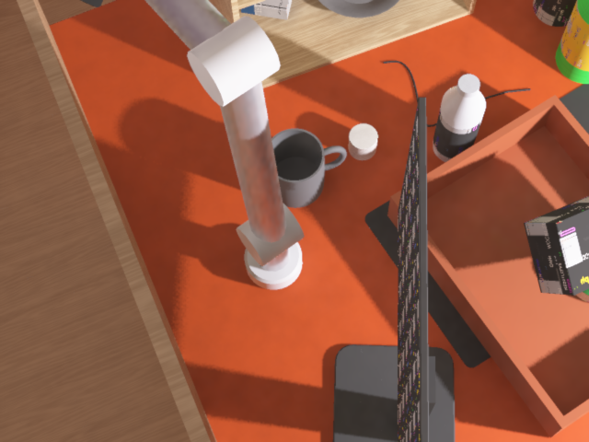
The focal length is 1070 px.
the bottle seen at 458,118 distance from lens: 1.51 m
distance camera to the mug seen at 300,164: 1.65 m
the bottle seen at 458,118 to the mug seen at 300,164 dist: 0.27 m
depth at the cylinder seen at 363,142: 1.62 m
the spot at 171,140 / the cylinder seen at 363,142 distance: 0.30 m
camera-to-spot at 571,144 distance: 1.61 m
point-to-point distance the spot at 378,139–the spot at 429,191: 0.13 m
the spot at 429,191 camera distance: 1.59 m
